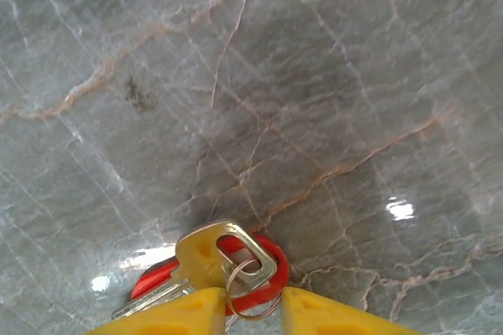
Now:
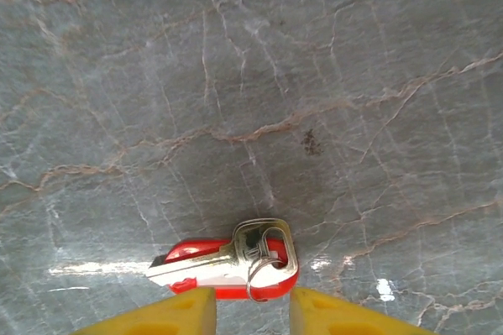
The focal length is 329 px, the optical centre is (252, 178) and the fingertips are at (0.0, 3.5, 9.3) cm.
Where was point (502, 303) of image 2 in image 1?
[483, 265]
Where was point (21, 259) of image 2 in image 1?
out of view
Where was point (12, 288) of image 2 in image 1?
out of view
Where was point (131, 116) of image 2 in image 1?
out of view
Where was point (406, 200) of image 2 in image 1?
[295, 145]
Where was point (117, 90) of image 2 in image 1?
out of view
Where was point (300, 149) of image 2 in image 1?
[127, 107]
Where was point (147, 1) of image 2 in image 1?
out of view
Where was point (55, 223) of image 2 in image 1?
out of view
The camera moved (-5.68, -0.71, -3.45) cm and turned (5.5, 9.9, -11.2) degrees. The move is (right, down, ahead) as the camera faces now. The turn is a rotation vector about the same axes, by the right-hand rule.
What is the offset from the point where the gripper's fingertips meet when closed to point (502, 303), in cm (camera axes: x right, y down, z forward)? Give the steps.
In image 1: (483, 265)
Lens distortion: small
Corrected for the turn = (483, 265) rotated by (-5.5, -9.9, 11.2) degrees = (391, 326)
Parallax in x = 391 - 502 = -111 px
Pixels from centre = 391 - 252 = 139 px
Depth = (focal length * move right - pixels from centre * move ahead) / parallax = (329 * (-5.68) - 139 * (-3.45)) / (-111) = (-1868.72 - (-479.55)) / (-111) = -1389.17 / (-111) = 12.5 cm
Right of the camera = (x - centre x) * depth / focal length = (502 - 252) * 12.5 / 329 = 9.5 cm
Down from the camera = (y - centre y) * depth / focal length = (303 - 178) * 12.5 / 329 = 4.7 cm
From the fingertips = (right, down, depth) - fingertips = (9.5, 4.7, 12.5) - (0.0, 3.5, 9.3) = (9.5, 1.2, 3.2) cm
Would closing now pinch that exact spot? no
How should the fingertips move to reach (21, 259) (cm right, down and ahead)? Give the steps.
In image 1: out of view, so can't triangulate
Estimated depth ≈ 11.9 cm
Right of the camera ≈ -8.5 cm
Down from the camera ≈ 3.0 cm
From the fingertips = (right, down, depth) - fingertips = (-8.5, 3.0, 11.9) - (0.0, 3.5, 9.3) = (-8.5, -0.5, 2.6) cm
Would closing now pinch that exact spot? no
